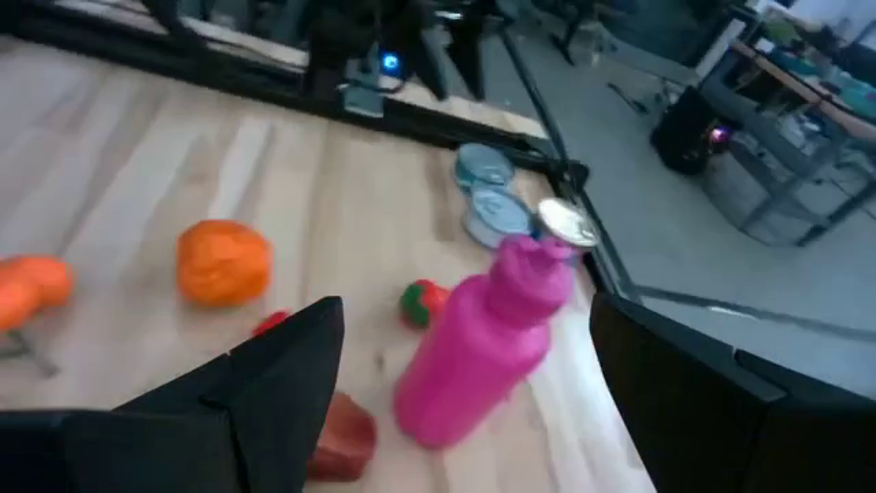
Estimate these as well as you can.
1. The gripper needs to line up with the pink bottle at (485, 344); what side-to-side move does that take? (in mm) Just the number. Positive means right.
+18
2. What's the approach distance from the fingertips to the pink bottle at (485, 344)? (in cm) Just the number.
12.7
